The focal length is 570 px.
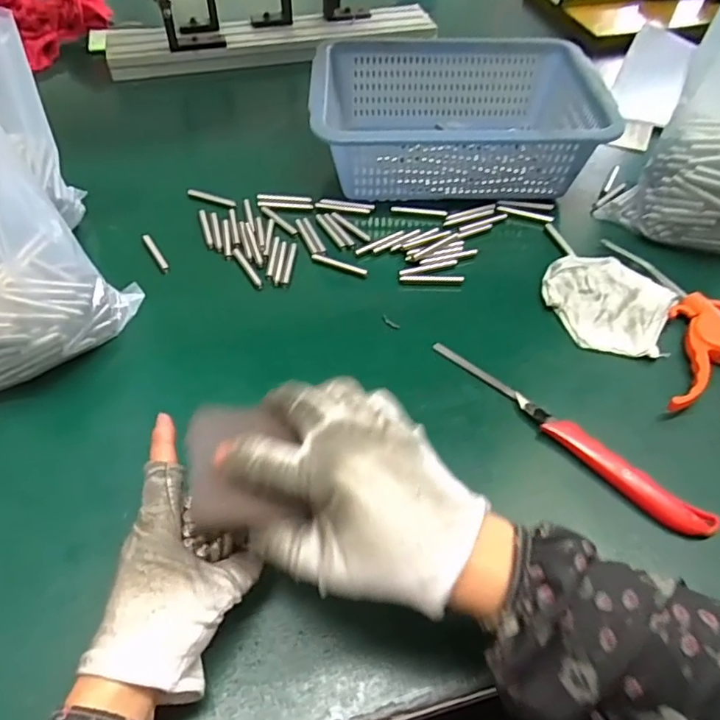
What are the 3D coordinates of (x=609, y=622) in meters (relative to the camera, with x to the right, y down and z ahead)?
(0.113, 0.119, 0.256)

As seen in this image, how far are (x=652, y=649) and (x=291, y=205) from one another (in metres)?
0.51

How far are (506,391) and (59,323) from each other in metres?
0.34

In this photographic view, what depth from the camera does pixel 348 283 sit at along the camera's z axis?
1.737 feet

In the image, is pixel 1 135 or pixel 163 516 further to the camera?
pixel 1 135

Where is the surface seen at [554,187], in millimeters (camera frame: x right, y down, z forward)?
(208, -184, 605)

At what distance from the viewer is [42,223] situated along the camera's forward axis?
40.5cm

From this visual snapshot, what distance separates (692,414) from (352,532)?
1.010ft

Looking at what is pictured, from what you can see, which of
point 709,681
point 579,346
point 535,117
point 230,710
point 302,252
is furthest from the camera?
point 535,117

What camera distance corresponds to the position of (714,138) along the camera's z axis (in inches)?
20.39

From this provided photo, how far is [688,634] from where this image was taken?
254mm

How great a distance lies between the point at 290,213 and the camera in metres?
0.60

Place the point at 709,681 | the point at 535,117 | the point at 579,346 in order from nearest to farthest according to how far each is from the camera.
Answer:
the point at 709,681 → the point at 579,346 → the point at 535,117

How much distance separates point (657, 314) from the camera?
0.50m

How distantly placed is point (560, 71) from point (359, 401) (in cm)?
55.2

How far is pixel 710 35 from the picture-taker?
1.614ft

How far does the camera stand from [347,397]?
313 millimetres

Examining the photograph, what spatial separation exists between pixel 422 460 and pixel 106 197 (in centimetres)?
50.7

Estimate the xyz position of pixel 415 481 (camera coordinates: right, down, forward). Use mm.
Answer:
(28, 60, 282)

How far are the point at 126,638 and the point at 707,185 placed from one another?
57.0cm

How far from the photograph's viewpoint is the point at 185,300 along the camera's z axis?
516mm

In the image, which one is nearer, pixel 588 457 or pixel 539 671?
pixel 539 671

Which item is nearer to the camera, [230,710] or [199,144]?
[230,710]
